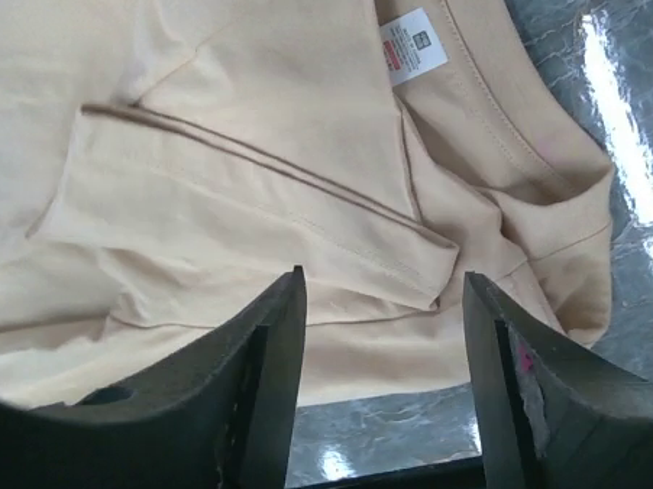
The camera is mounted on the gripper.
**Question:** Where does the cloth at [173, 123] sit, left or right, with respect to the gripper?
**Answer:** Left

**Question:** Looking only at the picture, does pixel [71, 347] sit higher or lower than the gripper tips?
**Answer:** Lower

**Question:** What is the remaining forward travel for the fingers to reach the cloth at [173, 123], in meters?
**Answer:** Roughly 0.112 meters

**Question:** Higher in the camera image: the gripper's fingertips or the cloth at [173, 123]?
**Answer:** The cloth at [173, 123]

